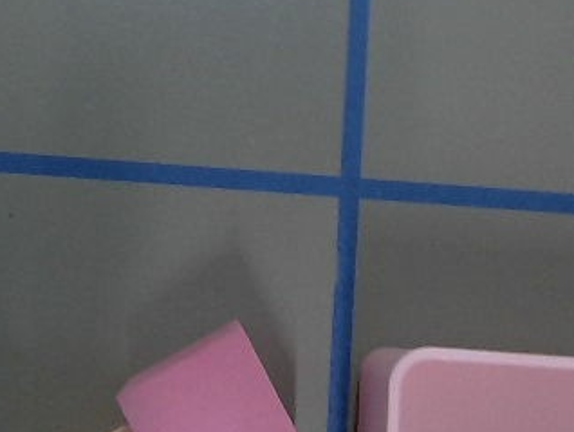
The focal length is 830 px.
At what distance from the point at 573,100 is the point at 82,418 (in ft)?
0.954

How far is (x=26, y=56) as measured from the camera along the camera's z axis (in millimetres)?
405

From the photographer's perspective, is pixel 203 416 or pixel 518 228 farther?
pixel 518 228

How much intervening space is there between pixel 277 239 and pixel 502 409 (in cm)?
13.8

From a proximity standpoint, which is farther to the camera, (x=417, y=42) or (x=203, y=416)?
(x=417, y=42)

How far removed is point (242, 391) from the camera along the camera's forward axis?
34.3 centimetres

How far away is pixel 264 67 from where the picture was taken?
0.417m

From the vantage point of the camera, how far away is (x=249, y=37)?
0.418m

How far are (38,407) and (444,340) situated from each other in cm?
20.1

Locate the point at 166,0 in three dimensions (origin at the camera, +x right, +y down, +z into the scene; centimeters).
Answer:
(-6.0, -10.8, 41.4)

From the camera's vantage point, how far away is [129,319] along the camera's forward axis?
40.3cm

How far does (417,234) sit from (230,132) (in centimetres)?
10.6

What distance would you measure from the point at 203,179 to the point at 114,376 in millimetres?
106

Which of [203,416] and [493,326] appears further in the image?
[493,326]

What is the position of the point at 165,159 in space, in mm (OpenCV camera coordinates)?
(-61, -28, 410)

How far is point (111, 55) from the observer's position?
409 mm

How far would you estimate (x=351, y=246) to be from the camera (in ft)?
1.369

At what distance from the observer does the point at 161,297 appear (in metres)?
0.406

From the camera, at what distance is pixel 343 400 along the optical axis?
1.354 ft

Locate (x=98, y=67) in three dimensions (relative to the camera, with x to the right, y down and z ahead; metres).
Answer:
(-0.094, -0.074, 0.408)

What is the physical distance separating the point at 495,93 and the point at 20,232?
0.247 meters
